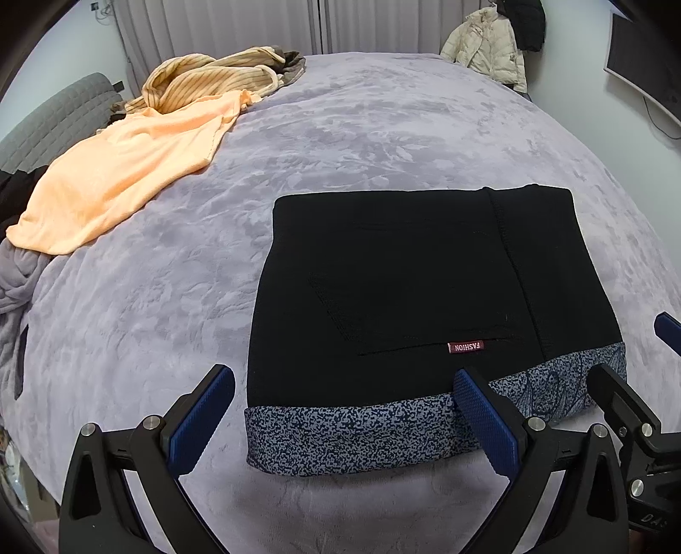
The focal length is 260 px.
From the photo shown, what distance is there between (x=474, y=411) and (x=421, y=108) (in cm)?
50.6

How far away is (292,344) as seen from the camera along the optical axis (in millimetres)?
136

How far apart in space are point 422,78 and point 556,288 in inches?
30.22

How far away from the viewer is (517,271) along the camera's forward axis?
0.472ft

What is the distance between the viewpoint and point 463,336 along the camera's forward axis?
128 mm

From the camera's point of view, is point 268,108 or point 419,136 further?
point 268,108

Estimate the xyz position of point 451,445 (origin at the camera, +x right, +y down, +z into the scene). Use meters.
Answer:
(0.052, 0.074, 0.102)

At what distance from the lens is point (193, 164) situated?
0.322 metres

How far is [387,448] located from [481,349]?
70 mm

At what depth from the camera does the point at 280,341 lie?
13.8cm

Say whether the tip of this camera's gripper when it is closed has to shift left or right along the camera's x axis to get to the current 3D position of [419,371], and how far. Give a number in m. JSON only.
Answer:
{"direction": "right", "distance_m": 0.038}

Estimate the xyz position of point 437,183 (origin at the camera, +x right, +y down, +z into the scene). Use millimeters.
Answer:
(111, -124, 272)

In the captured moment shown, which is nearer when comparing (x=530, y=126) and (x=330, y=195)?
(x=330, y=195)

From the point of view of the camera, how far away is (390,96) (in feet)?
1.419

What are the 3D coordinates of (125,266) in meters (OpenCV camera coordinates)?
(-0.277, -0.031, 0.252)

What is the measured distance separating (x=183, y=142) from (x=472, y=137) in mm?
526

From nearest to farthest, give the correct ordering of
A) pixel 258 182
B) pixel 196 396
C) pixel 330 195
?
pixel 196 396
pixel 330 195
pixel 258 182

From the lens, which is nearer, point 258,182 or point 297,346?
point 297,346

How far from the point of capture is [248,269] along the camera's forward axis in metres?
0.226

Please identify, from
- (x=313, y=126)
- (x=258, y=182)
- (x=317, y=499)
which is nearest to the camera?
(x=317, y=499)

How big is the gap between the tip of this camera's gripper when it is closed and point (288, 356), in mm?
28

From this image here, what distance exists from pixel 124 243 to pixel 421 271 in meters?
0.380

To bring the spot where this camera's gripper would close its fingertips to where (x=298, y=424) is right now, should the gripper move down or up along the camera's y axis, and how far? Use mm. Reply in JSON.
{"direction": "down", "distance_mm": 27}

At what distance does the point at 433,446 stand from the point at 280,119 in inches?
19.94

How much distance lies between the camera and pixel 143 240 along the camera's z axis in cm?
27.0

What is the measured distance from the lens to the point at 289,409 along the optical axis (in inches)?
4.45

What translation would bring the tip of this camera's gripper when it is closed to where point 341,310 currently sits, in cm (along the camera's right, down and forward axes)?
(0.0, -2.4, 1.5)
